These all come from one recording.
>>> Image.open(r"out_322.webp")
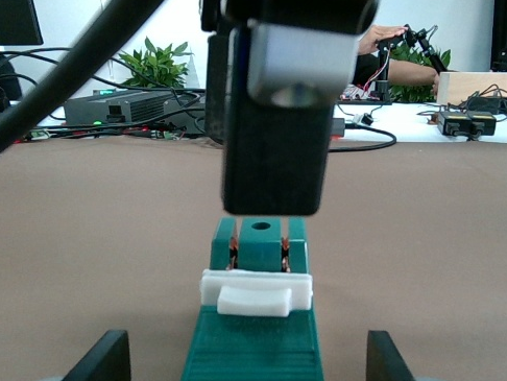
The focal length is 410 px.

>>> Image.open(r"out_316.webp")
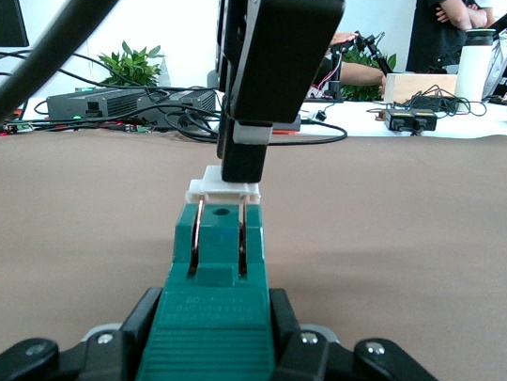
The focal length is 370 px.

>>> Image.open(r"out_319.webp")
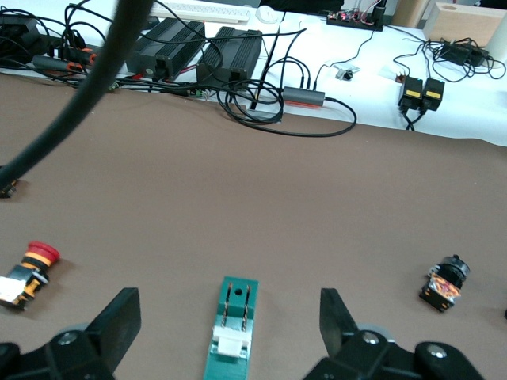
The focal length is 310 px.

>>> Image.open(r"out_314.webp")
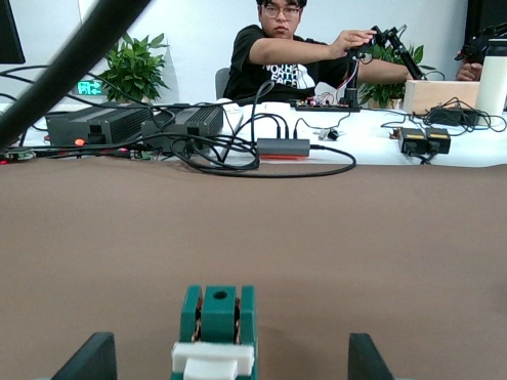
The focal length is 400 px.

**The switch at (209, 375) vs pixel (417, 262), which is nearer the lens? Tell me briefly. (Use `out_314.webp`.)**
Looks like the switch at (209, 375).

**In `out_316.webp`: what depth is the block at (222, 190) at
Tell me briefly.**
Approximately 0.196 m.

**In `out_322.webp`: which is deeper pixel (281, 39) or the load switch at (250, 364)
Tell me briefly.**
The load switch at (250, 364) is the more distant one.

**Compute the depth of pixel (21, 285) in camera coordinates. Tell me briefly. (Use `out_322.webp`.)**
Somewhere near 0.236 m.

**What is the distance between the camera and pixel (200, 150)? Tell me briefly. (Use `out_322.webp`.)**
I'd estimate 0.570 m.

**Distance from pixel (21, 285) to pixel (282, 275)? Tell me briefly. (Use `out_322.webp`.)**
Around 0.172 m.

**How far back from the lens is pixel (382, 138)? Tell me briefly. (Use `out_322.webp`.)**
0.634 m.

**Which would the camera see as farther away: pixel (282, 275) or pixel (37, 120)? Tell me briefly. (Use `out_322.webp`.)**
That would be pixel (282, 275).

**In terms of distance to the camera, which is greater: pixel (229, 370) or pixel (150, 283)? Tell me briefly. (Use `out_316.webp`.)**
Looks like pixel (150, 283).

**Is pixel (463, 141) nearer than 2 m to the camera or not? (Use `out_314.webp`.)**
yes

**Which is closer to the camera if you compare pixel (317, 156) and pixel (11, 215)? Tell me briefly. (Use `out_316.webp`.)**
The closer one is pixel (11, 215).

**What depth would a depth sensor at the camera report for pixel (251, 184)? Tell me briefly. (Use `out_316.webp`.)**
Roughly 0.203 m.

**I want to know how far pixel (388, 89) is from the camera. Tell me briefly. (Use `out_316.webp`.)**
I'd estimate 1.222 m.

